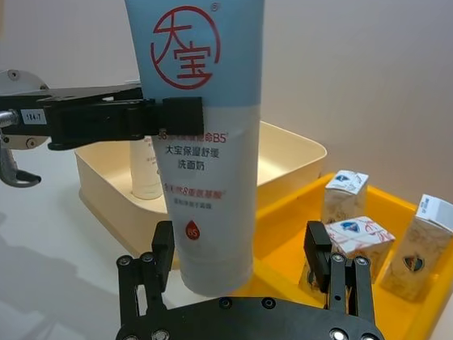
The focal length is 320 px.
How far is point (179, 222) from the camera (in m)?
0.179
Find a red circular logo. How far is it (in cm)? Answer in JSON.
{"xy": [185, 45], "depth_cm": 13.6}
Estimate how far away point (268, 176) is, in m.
0.579
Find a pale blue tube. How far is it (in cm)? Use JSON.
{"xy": [196, 22], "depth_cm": 13.0}
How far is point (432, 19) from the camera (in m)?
0.384
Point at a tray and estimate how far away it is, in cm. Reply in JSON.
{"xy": [282, 230], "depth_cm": 39.2}
